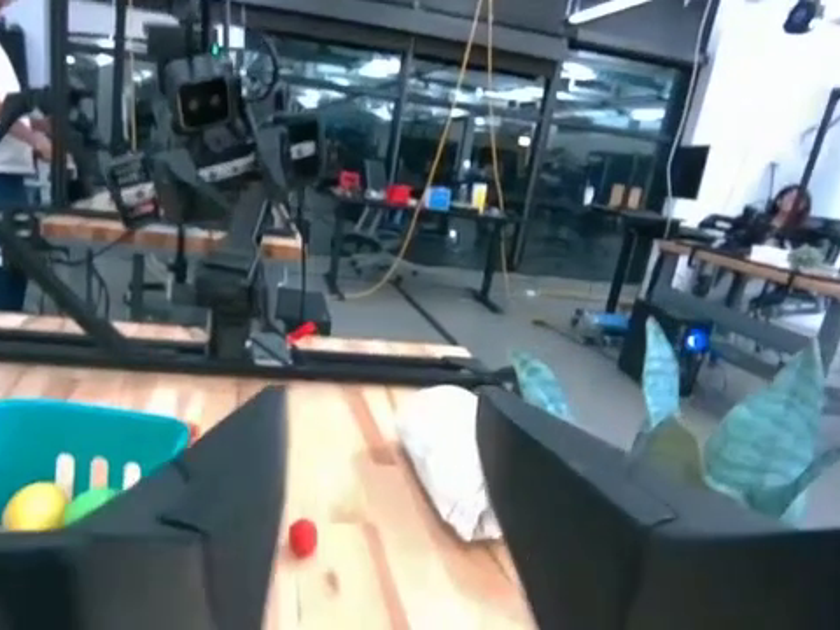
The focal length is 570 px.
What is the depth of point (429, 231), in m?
5.111
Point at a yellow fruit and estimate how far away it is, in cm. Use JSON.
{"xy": [35, 508], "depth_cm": 40.4}
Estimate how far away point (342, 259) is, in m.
4.958
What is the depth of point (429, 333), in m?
3.987
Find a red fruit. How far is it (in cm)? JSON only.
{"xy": [303, 531], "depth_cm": 45.3}
